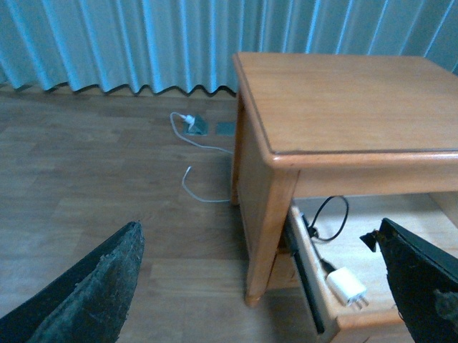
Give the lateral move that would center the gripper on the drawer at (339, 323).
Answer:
Something like 10.9 cm to the right.
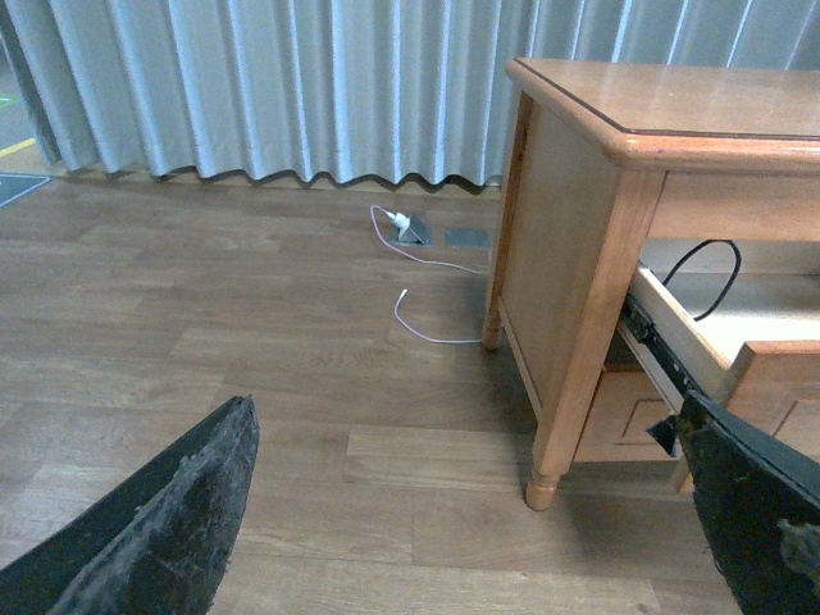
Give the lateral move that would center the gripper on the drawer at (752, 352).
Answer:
Something like 20.8 cm to the right.
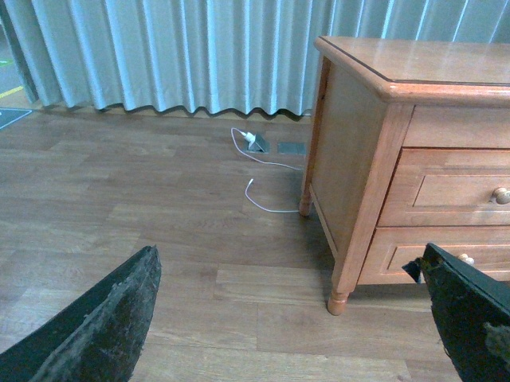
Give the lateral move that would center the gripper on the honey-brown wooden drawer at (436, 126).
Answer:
Something like 23.8 cm to the right.
